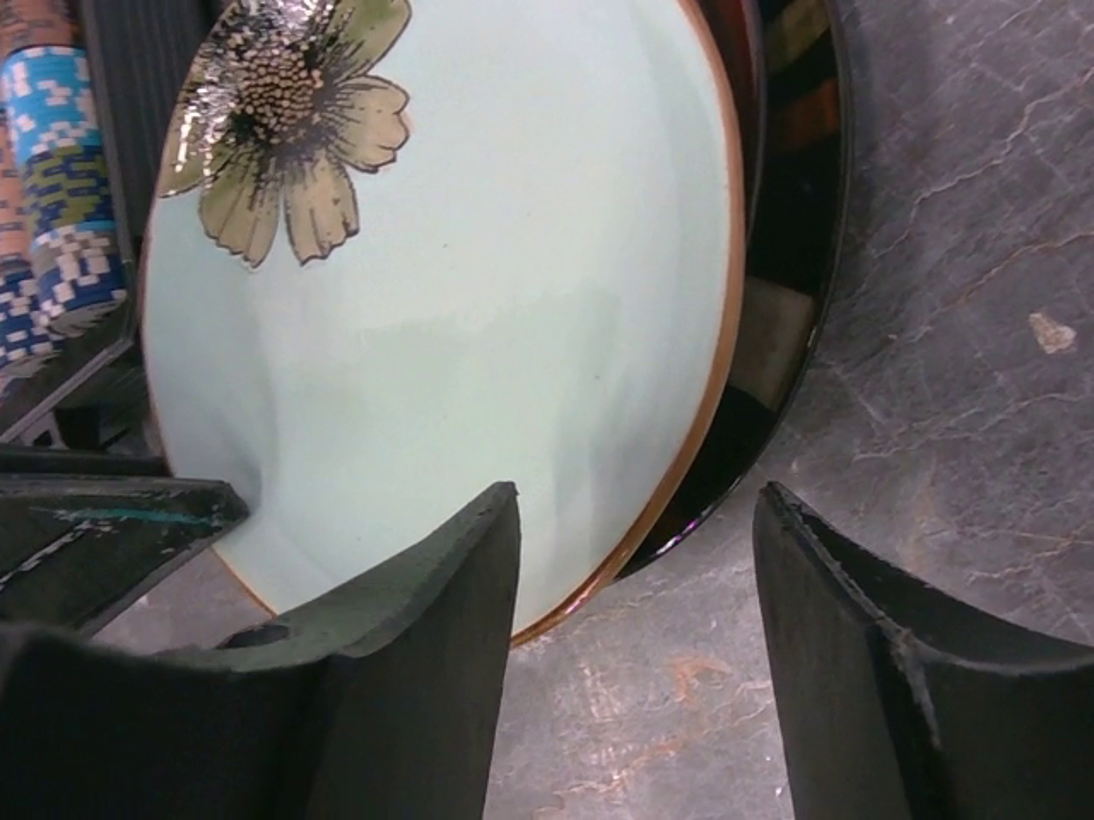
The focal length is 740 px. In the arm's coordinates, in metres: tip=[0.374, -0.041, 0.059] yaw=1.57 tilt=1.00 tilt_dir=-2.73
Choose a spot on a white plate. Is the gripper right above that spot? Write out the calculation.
White plate: at (494, 345)
Where the gripper would land: (646, 493)
Error right in the image ≈ -0.051 m
Error up in the image ≈ 0.033 m
Image right, in the arm's axes = (cos(yaw), sin(yaw)) = (cos(1.57), sin(1.57)) = (0.001, 1.000)
Image up, in the arm's axes = (-sin(yaw), cos(yaw)) = (-1.000, 0.001)
Move = error right × image right + error up × image up = -0.051 × (0.001, 1.000) + 0.033 × (-1.000, 0.001) = (-0.033, -0.051) m
Goal = tip + move = (0.374, -0.041) + (-0.033, -0.051) = (0.341, -0.092) m
Distance to move = √((-0.033)² + (-0.051)²) = 0.061 m
Lined up (within 0.02 m)? 0.061 ≥ 0.02, so no
